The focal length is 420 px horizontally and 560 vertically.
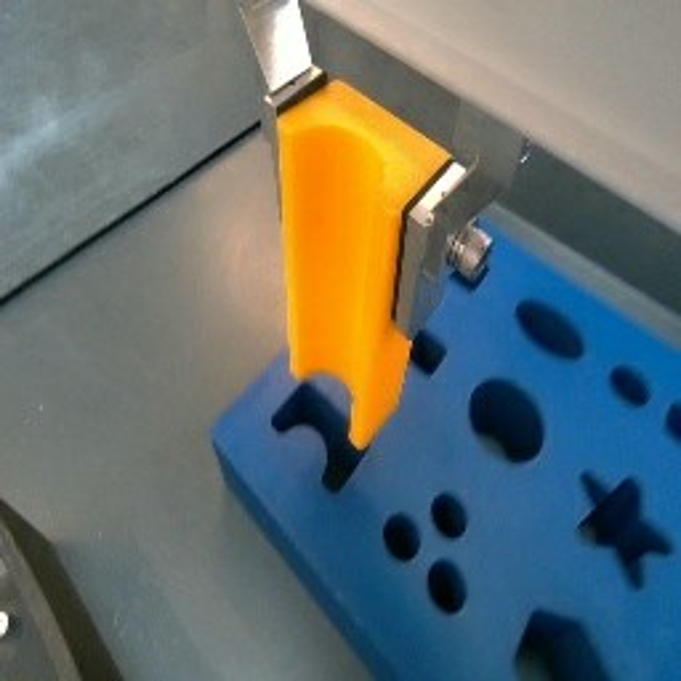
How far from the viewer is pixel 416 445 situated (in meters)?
0.23

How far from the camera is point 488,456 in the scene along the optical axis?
9.01 inches

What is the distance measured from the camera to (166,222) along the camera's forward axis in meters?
0.40

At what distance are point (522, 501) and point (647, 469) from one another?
0.07 meters

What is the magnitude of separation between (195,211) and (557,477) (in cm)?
34.8

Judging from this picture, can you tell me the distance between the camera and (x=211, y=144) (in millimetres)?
443

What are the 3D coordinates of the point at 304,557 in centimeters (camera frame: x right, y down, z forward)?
(-1.4, 8.0, 20.3)

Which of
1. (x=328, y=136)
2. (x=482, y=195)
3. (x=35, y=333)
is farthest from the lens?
(x=35, y=333)

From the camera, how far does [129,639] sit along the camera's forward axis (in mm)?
228

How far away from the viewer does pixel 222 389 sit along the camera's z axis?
307 millimetres

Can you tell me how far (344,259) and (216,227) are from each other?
0.28 meters

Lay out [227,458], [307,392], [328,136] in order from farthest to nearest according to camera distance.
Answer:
[307,392], [227,458], [328,136]

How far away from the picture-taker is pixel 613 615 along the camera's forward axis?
0.19 meters

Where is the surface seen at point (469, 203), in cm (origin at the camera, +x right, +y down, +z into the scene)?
(3.5, -2.7, 10.7)

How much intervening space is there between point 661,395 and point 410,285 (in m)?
0.23

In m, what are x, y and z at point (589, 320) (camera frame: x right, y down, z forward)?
(0.172, -0.010, 0.277)

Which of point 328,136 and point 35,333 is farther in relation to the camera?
point 35,333

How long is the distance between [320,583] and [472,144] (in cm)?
16.8

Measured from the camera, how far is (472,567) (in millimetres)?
200

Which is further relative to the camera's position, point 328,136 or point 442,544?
point 442,544

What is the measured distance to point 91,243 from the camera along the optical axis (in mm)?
381

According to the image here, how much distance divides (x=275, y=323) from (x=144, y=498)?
0.444ft

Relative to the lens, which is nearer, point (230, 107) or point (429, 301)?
point (429, 301)
